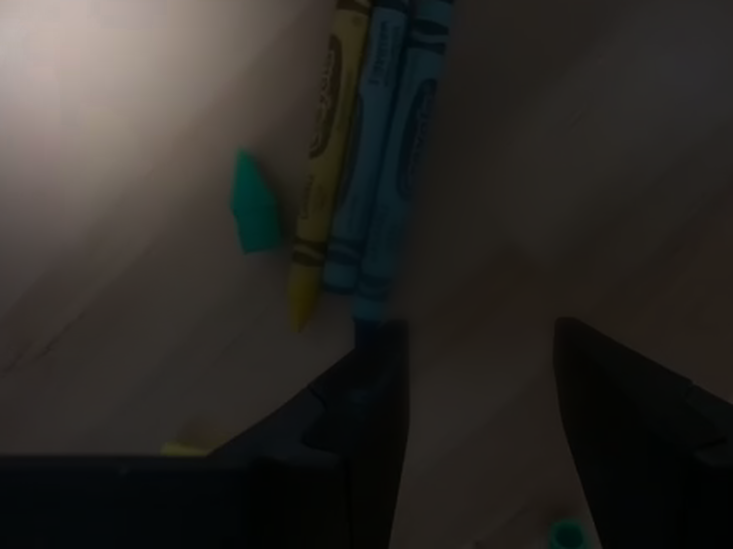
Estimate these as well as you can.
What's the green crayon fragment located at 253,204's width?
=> roughly 0.012 metres
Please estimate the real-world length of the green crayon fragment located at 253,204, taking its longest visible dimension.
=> around 0.025 metres
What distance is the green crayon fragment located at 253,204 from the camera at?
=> About 0.133 metres from the camera.
